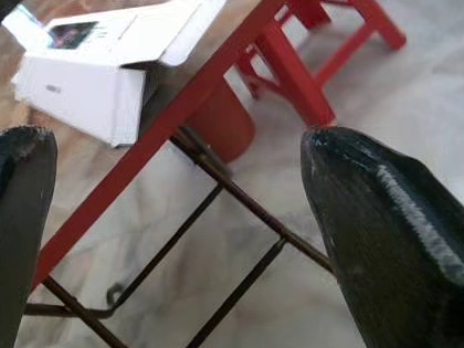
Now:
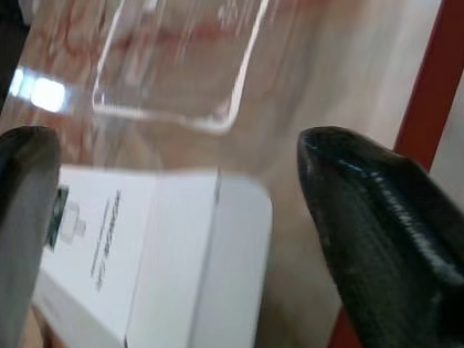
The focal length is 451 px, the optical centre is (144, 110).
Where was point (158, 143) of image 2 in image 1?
hidden
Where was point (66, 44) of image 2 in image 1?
out of view
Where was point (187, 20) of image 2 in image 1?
out of view
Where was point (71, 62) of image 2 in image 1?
out of view
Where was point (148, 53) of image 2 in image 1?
out of view
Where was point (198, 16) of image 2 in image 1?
out of view
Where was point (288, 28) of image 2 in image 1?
out of view
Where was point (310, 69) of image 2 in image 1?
out of view
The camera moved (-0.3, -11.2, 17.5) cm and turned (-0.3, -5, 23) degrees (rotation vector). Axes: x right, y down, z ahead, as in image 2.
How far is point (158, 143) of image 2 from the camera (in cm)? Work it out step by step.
In image 1: hidden, so can't triangulate
Depth: about 25.3 cm
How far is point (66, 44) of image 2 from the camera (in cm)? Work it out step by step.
In image 1: out of view, so can't triangulate
Depth: about 55.7 cm
